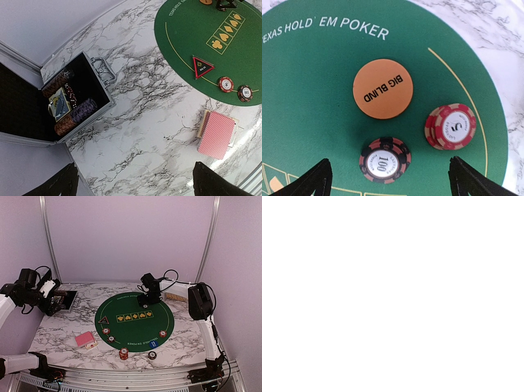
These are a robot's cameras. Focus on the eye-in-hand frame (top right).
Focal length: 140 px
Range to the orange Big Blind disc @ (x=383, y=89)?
113 mm
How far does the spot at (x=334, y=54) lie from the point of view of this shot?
116 mm
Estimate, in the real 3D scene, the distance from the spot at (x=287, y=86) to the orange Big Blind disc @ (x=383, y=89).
96 mm
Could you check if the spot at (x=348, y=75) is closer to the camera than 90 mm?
no
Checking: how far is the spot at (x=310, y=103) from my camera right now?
116 mm
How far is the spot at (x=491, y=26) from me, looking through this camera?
122 mm
